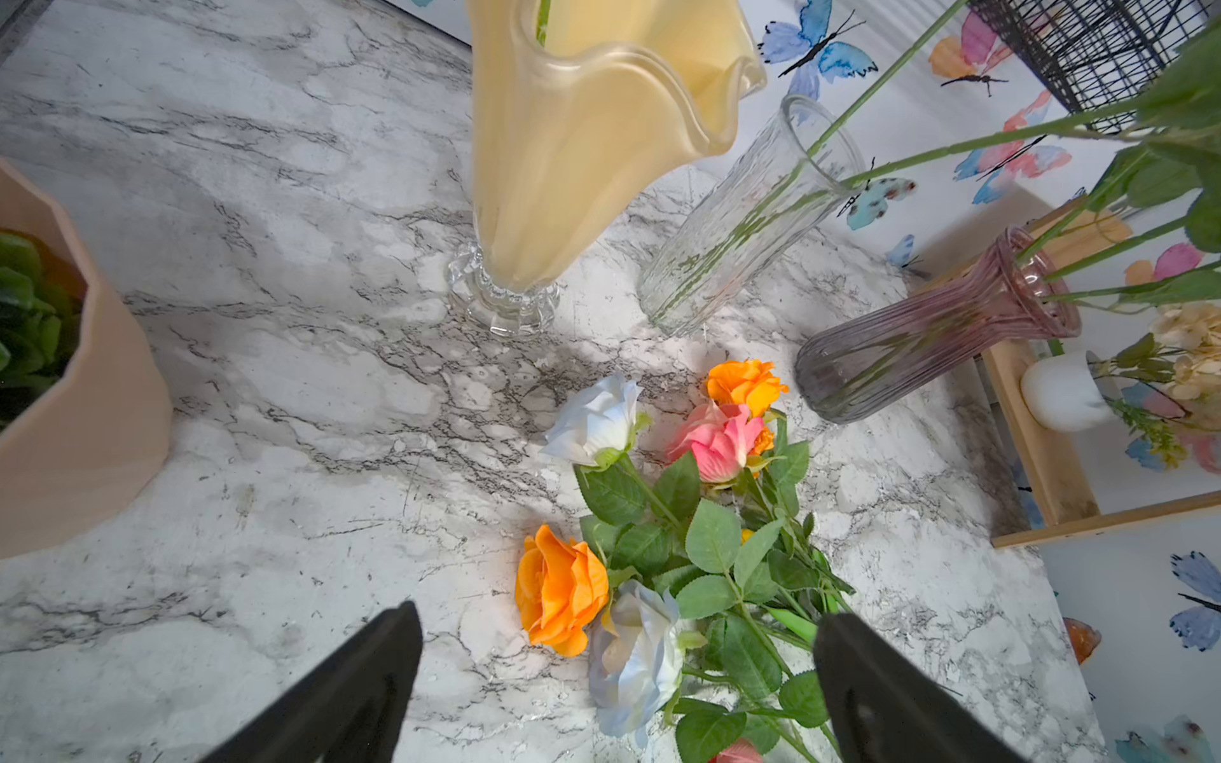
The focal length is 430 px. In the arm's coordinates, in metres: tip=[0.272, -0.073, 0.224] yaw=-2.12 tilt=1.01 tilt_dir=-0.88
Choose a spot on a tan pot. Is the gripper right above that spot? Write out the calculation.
Tan pot: at (116, 406)
Going straight down, the gripper lands at: (459, 619)
Gap right in the image ≈ -0.158 m
Gap up in the image ≈ 0.074 m
Image right, in the arm's axes = (cos(yaw), sin(yaw)) = (cos(-2.12), sin(-2.12)) = (-0.522, -0.853)
Image up, in the arm's axes = (-sin(yaw), cos(yaw)) = (0.853, -0.522)
Move = gap right × image right + gap up × image up = -0.158 × (-0.522, -0.853) + 0.074 × (0.853, -0.522) = (0.146, 0.096) m
New position = tip + move = (0.272, -0.073) + (0.146, 0.096) = (0.418, 0.023) m
Distance to move = √(0.146² + 0.096²) = 0.175 m
Lined up (within 0.02 m)? 0.175 ≥ 0.02, so no
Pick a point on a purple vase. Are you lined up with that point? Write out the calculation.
Purple vase: at (871, 358)
Going straight down, the gripper lands at: (459, 619)
Gap right in the image ≈ 0.335 m
Gap up in the image ≈ 0.211 m
Image right, in the arm's axes = (cos(yaw), sin(yaw)) = (cos(-2.12), sin(-2.12)) = (-0.522, -0.853)
Image up, in the arm's axes = (-sin(yaw), cos(yaw)) = (0.853, -0.522)
Move = gap right × image right + gap up × image up = 0.335 × (-0.522, -0.853) + 0.211 × (0.853, -0.522) = (0.005, -0.396) m
New position = tip + move = (0.272, -0.073) + (0.005, -0.396) = (0.277, -0.469) m
Distance to move = √(0.005² + (-0.396)²) = 0.396 m
Lined up (within 0.02 m)? 0.396 ≥ 0.02, so no
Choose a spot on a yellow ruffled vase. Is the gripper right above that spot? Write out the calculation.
Yellow ruffled vase: at (608, 104)
Going straight down, the gripper lands at: (459, 619)
Gap right in the image ≈ -0.006 m (measured parallel to the ground, though from here the point appears right of the landing spot)
Gap up in the image ≈ 0.165 m
Image right, in the arm's axes = (cos(yaw), sin(yaw)) = (cos(-2.12), sin(-2.12)) = (-0.522, -0.853)
Image up, in the arm's axes = (-sin(yaw), cos(yaw)) = (0.853, -0.522)
Move = gap right × image right + gap up × image up = -0.006 × (-0.522, -0.853) + 0.165 × (0.853, -0.522) = (0.144, -0.081) m
New position = tip + move = (0.272, -0.073) + (0.144, -0.081) = (0.416, -0.154) m
Distance to move = √(0.144² + (-0.081)²) = 0.165 m
Lined up (within 0.02 m)? 0.165 ≥ 0.02, so no
